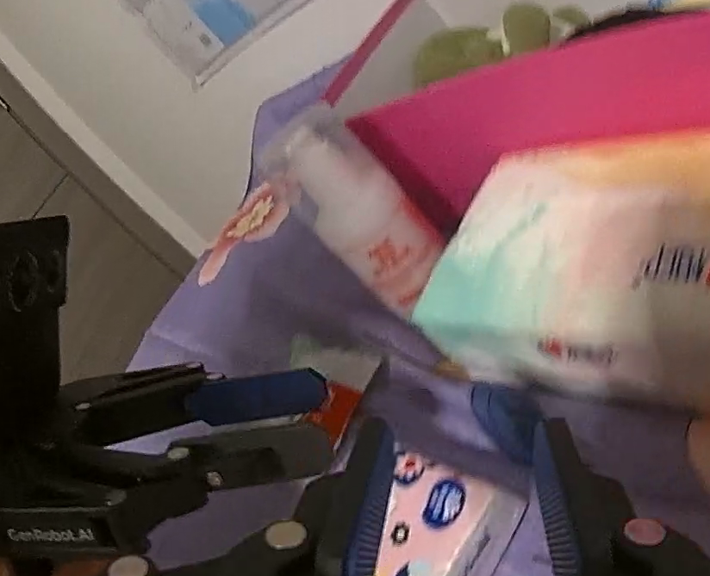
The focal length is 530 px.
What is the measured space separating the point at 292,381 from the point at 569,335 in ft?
0.370

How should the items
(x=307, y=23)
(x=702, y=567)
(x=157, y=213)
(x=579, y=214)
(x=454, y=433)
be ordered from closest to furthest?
(x=702, y=567) → (x=579, y=214) → (x=454, y=433) → (x=307, y=23) → (x=157, y=213)

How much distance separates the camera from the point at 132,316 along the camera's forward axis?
1.477 meters

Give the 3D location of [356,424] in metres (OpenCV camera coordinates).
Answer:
(-0.001, 0.065, 0.251)

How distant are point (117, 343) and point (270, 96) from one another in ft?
3.281

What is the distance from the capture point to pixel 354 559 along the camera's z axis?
0.078 metres

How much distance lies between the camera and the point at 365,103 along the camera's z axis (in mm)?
333

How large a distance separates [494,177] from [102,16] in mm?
921

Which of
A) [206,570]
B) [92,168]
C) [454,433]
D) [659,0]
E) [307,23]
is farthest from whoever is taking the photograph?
[92,168]

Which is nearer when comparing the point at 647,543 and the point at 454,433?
the point at 647,543

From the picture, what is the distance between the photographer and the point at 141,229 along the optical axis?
1504 millimetres

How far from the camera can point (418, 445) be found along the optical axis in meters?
0.218

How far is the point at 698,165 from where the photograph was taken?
0.445 ft

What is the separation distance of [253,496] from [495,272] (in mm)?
191

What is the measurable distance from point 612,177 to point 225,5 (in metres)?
0.619

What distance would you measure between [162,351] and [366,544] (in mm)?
480

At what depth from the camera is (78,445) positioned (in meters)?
0.165

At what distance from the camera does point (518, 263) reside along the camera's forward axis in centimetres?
16.5

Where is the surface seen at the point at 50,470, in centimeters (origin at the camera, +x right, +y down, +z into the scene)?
(-10.9, 6.0, 15.5)

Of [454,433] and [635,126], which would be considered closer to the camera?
[635,126]

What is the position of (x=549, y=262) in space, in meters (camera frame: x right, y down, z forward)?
(0.060, -0.008, 0.156)

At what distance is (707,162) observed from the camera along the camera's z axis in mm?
135

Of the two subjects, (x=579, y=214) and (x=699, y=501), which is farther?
(x=579, y=214)
